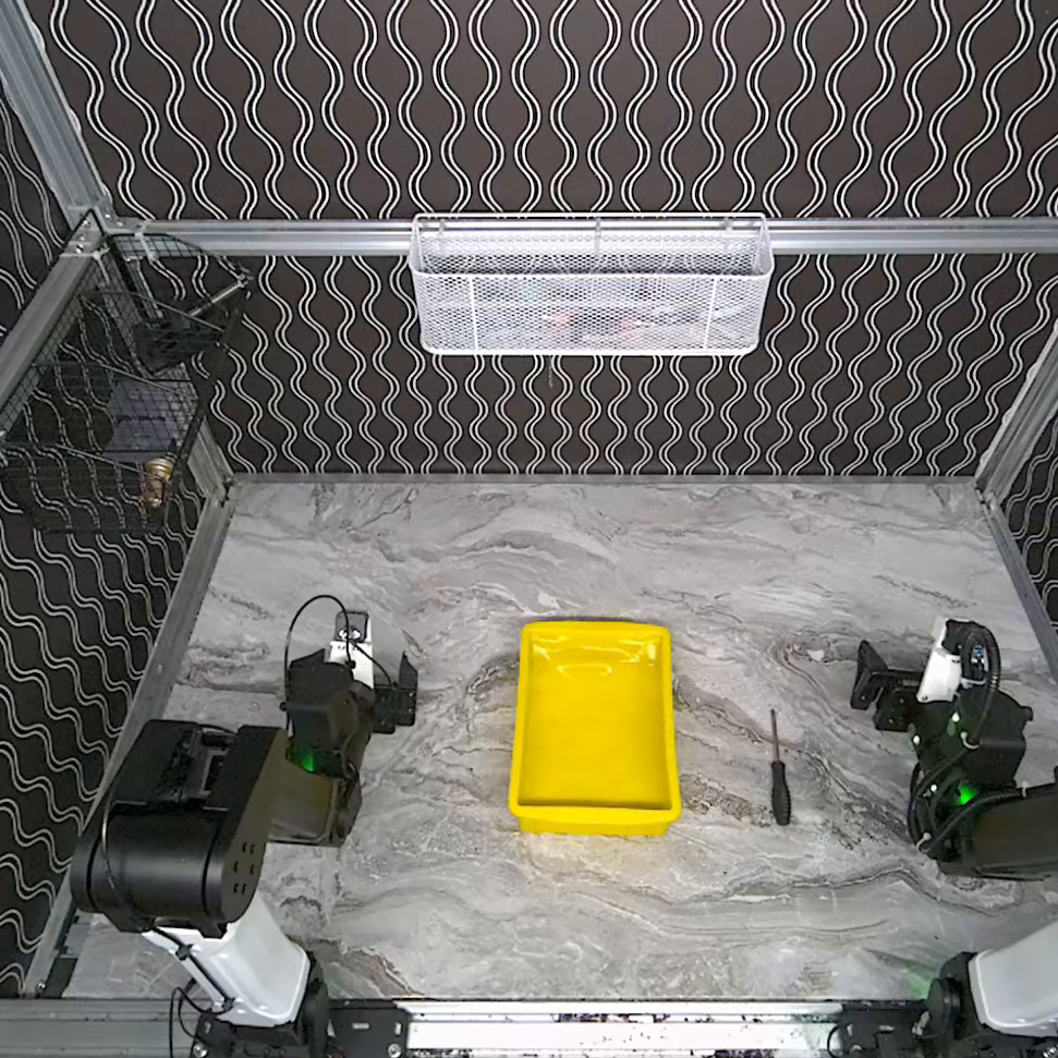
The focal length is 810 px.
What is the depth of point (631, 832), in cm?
89.3
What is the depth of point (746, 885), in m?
0.862
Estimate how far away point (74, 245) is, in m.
0.908
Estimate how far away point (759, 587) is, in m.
1.110
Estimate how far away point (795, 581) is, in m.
1.114
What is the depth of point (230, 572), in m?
1.138
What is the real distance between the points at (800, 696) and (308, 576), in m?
0.669
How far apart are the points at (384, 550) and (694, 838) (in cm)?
56.7
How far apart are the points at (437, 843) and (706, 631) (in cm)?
42.7
